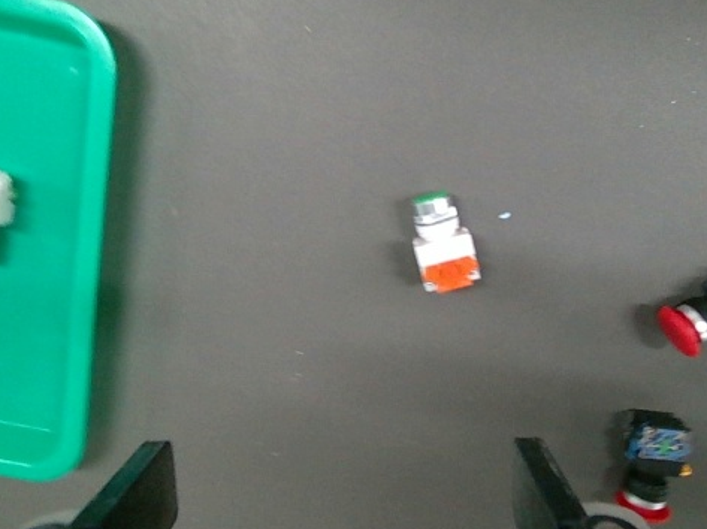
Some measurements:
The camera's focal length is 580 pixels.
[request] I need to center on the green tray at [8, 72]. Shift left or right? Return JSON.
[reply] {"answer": "left"}
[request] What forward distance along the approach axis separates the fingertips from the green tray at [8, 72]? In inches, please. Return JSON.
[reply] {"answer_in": 8.8}
